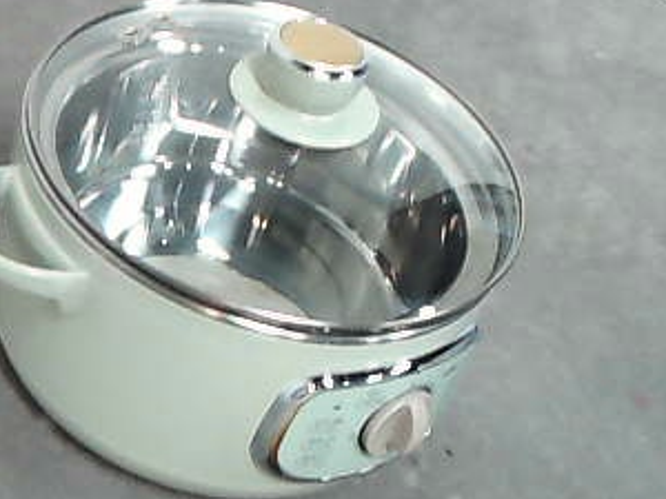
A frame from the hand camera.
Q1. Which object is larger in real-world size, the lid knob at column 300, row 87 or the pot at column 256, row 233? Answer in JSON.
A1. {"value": "pot"}

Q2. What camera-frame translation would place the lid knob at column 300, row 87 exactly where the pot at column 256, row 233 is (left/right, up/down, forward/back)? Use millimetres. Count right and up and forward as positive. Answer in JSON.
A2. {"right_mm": -20, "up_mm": -47, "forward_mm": 143}

